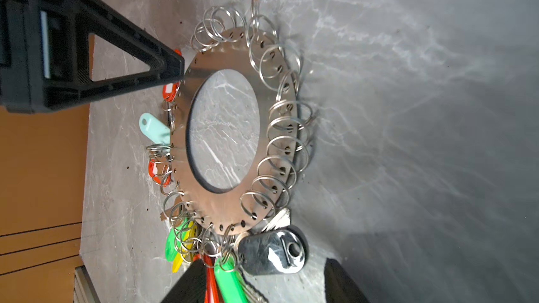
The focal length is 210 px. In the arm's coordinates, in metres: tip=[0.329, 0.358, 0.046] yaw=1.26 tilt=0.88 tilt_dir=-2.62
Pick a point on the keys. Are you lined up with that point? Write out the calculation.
Keys: at (233, 296)
Going straight down, the gripper lands at: (295, 250)
Offset right in the image ≈ -0.045 m
Offset up in the image ≈ -0.037 m
Image right, in the arm's axes = (cos(yaw), sin(yaw)) = (cos(1.26), sin(1.26)) = (0.306, 0.952)
Image up, in the arm's axes = (-sin(yaw), cos(yaw)) = (-0.952, 0.306)
Move = offset right × image right + offset up × image up = -0.045 × (0.306, 0.952) + (-0.037) × (-0.952, 0.306) = (0.021, -0.054) m
New position = tip + move = (0.329, 0.358) + (0.021, -0.054) = (0.350, 0.304) m
Length of the move = √(0.021² + (-0.054)²) = 0.058 m
Lined up (within 0.02 m)? 0.058 ≥ 0.02, so no
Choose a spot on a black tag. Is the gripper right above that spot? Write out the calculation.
Black tag: at (273, 253)
Going straight down, the gripper lands at: (295, 250)
Offset right in the image ≈ -0.014 m
Offset up in the image ≈ -0.005 m
Image right, in the arm's axes = (cos(yaw), sin(yaw)) = (cos(1.26), sin(1.26)) = (0.306, 0.952)
Image up, in the arm's axes = (-sin(yaw), cos(yaw)) = (-0.952, 0.306)
Move = offset right × image right + offset up × image up = -0.014 × (0.306, 0.952) + (-0.005) × (-0.952, 0.306) = (0.000, -0.015) m
New position = tip + move = (0.329, 0.358) + (0.000, -0.015) = (0.329, 0.343) m
Length of the move = √(0.000² + (-0.015)²) = 0.015 m
Lined up (within 0.02 m)? 0.015 < 0.02, so yes
